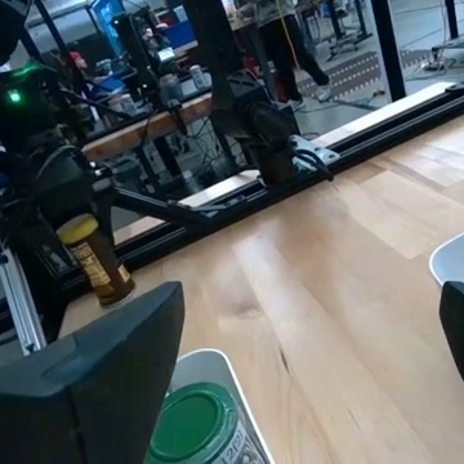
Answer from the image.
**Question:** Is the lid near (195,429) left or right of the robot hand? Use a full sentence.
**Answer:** To line up with the lid near (195,429), the gripper must shift left.

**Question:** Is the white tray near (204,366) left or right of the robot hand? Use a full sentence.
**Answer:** To line up with the white tray near (204,366), the gripper must shift left.

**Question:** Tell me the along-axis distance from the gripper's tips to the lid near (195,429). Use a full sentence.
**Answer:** The approach depth from the fingertips to the lid near (195,429) is about 0.040 m.

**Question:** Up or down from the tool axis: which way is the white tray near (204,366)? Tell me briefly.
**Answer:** Go down.

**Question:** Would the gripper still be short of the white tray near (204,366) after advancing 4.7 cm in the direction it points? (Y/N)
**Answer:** Y

